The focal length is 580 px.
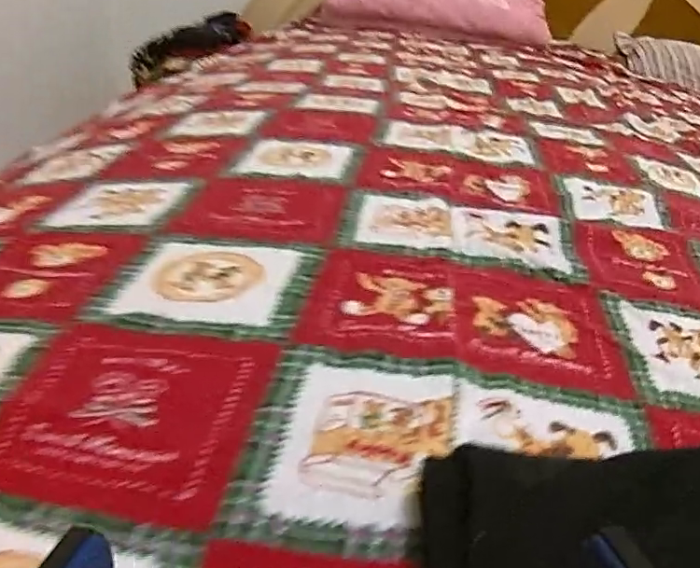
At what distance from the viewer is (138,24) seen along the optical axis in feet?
5.82

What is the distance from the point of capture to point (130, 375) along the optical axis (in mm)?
211

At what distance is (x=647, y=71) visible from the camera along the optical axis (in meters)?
1.32

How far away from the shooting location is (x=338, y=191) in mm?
386

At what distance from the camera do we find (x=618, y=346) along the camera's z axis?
253mm

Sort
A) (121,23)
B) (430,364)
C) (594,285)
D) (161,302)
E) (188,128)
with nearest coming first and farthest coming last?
1. (430,364)
2. (161,302)
3. (594,285)
4. (188,128)
5. (121,23)

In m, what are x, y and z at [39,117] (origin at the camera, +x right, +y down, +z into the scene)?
(-0.896, -0.520, 1.456)

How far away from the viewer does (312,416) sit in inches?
7.95

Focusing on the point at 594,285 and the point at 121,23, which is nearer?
the point at 594,285

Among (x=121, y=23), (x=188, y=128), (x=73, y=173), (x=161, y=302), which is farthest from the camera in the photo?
(x=121, y=23)

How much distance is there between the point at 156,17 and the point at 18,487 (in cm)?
197.1

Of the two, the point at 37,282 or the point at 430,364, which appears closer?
the point at 430,364

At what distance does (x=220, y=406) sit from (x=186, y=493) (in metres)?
0.04

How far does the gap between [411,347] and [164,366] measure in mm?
103

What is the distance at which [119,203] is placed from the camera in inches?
14.13

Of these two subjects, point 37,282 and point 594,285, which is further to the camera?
point 594,285

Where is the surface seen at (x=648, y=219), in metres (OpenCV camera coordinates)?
(0.224, -0.055, 0.390)

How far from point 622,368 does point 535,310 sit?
0.06 m

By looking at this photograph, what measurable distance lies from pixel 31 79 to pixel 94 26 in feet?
1.26

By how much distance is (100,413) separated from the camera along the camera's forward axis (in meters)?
0.19

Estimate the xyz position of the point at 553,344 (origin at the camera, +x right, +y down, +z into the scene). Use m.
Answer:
(0.094, 0.026, 0.253)

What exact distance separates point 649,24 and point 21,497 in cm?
194.0

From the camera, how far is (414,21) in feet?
4.22
